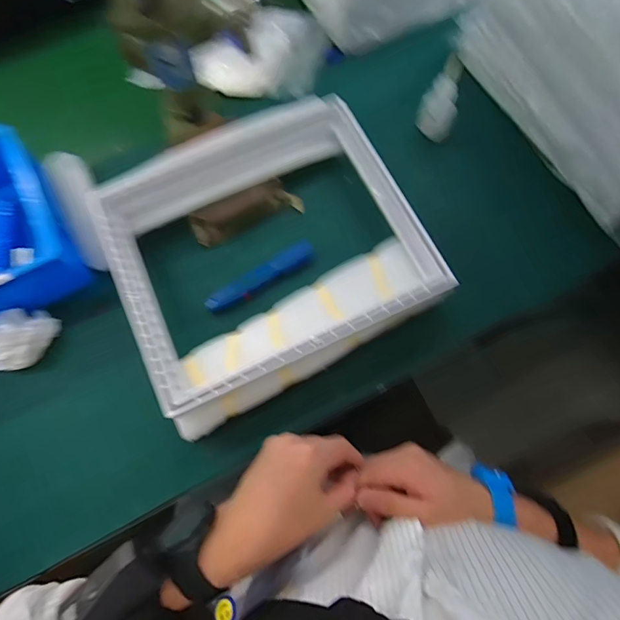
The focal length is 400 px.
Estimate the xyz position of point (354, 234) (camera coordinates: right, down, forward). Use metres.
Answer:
(0.054, -0.092, 0.488)

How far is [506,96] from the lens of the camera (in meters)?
0.522

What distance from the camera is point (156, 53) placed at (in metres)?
0.338

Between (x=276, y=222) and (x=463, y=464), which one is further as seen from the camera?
(x=463, y=464)

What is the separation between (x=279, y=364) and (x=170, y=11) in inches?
12.51

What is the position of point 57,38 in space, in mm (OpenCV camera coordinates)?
(-403, -432, 638)

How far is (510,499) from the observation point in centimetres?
37.0

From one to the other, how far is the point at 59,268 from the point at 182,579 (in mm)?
337

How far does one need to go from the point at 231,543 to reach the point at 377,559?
0.107m

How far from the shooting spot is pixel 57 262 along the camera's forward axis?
0.439 m

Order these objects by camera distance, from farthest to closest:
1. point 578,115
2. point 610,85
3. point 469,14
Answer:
point 469,14, point 578,115, point 610,85

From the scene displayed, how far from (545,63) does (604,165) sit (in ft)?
0.428

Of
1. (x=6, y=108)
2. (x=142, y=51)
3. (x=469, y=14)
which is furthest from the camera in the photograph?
(x=6, y=108)

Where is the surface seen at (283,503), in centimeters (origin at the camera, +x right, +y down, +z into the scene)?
(-2.0, 14.8, 31.4)

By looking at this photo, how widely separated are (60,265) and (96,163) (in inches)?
15.26

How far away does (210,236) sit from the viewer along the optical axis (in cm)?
51.0

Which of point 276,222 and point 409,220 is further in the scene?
point 276,222

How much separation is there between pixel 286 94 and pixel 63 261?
1.178 ft

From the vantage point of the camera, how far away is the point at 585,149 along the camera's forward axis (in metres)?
0.447

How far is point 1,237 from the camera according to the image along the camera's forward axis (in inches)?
19.07

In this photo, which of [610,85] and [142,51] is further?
[610,85]

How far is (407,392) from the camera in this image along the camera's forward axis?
69.9 centimetres

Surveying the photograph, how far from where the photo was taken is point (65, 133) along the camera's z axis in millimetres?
696
